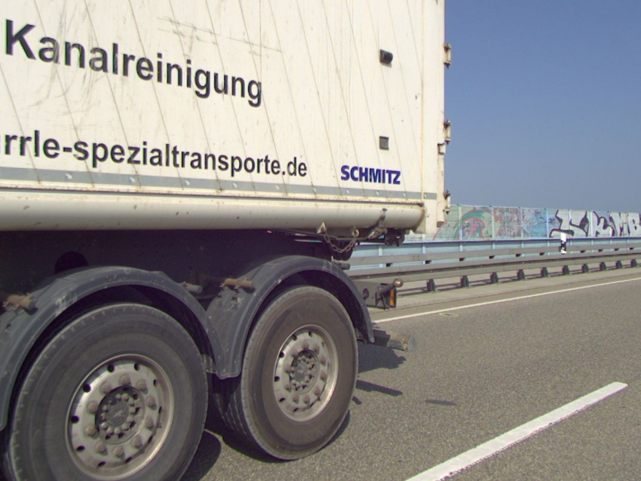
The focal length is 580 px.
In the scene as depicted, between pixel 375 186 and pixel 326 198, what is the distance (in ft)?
1.21

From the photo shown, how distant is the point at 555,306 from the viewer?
10806mm

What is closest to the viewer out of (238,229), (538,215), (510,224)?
(238,229)

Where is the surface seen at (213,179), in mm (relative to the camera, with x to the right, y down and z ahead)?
(-570, -309, 3012)

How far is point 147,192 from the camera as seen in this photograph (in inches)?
129

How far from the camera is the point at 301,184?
419 centimetres

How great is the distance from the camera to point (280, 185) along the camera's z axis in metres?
3.33

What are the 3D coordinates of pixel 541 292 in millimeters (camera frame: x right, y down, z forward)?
(4591, 1029, 12940)

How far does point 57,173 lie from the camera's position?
2871mm

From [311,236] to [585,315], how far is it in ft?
21.4

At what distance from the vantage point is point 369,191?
403 cm

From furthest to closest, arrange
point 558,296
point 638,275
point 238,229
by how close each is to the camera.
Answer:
1. point 638,275
2. point 558,296
3. point 238,229

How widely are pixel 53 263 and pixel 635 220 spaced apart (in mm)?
30546

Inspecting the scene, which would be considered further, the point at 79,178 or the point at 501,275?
the point at 501,275

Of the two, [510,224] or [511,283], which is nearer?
[511,283]

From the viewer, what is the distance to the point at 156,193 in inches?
132

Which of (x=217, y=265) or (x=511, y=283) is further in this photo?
(x=511, y=283)

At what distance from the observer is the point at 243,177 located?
319 centimetres

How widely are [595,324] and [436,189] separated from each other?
5447mm

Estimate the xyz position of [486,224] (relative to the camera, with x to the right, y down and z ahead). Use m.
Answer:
(5.35, -0.52, 19.80)

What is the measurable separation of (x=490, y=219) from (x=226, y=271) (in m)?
17.5

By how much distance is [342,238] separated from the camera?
4749 millimetres

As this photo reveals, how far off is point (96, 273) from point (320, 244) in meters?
1.85
